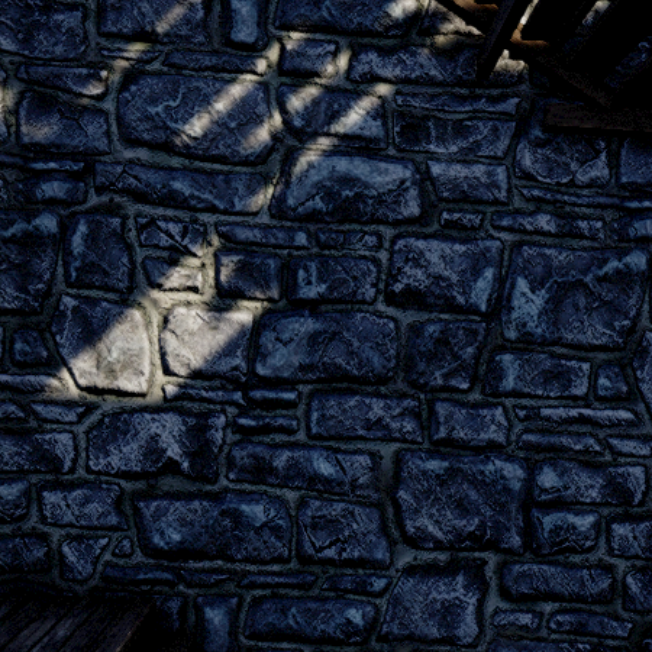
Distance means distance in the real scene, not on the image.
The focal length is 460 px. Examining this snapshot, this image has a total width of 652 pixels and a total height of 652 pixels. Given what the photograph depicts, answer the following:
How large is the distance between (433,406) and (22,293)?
3.41 meters

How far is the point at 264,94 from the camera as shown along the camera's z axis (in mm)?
3844

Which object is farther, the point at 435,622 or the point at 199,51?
the point at 199,51

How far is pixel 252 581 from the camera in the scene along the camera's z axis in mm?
3677

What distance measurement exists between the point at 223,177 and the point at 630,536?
4.42 meters

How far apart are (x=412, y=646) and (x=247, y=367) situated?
8.92 ft

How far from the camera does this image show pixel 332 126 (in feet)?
12.5

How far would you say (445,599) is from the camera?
11.9 feet

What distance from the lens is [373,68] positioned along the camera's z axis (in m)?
3.82

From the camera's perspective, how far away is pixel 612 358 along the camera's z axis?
12.0 ft

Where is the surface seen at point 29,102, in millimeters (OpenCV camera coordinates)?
(-2290, -1706, 3904)

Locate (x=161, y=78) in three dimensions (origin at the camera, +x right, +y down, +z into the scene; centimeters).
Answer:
(-127, -189, 388)

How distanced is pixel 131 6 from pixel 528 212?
3.46 m

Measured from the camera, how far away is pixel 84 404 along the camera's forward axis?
3786 mm

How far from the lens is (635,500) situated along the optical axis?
360 cm

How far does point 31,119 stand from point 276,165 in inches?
76.0

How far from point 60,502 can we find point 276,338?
2.23 m

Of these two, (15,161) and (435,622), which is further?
(15,161)

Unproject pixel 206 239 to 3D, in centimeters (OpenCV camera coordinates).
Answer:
(-94, -66, 381)

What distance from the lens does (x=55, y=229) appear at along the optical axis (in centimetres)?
386
